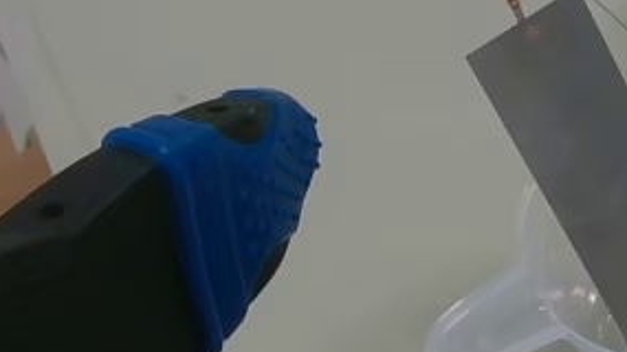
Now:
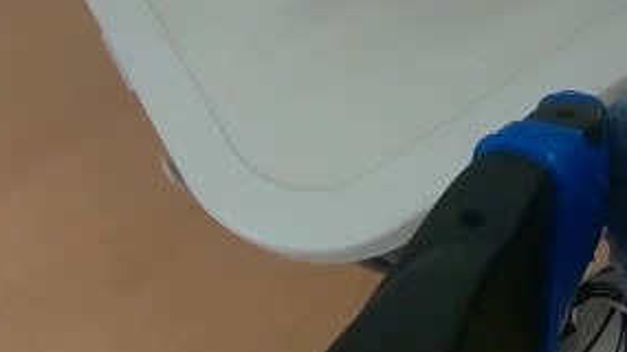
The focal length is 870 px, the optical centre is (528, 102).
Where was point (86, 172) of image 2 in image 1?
out of view
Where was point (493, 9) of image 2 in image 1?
out of view
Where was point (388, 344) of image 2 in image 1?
on the gripper
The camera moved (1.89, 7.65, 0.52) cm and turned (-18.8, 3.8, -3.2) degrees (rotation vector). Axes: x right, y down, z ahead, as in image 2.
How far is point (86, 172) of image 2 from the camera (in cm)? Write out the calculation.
Same point in image 1: out of view, so can't triangulate
Depth by eye ≈ 55.4 cm
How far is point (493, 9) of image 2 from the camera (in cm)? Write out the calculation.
Same point in image 1: out of view, so can't triangulate
Depth by eye ≈ 32.8 cm
